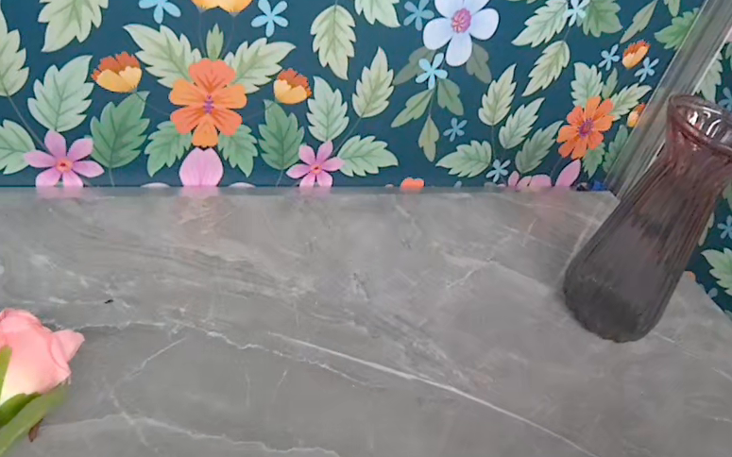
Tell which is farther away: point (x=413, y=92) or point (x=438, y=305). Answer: point (x=413, y=92)
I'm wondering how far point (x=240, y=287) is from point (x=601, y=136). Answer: approximately 0.551 m
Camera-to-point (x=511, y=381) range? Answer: approximately 0.543 m
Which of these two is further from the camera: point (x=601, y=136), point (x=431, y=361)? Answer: point (x=601, y=136)
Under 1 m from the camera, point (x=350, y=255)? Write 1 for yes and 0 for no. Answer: 1
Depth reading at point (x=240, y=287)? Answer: approximately 0.547 m
